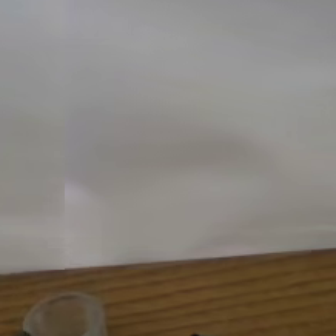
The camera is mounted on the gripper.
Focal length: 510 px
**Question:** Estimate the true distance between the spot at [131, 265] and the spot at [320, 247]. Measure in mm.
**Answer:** 125 mm.

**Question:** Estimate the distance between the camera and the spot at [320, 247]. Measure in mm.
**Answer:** 339 mm.

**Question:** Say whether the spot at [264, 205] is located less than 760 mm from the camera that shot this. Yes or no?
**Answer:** Yes.

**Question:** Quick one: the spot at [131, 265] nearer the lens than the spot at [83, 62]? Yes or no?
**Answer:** No.

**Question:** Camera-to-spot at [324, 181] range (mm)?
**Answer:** 315 mm.

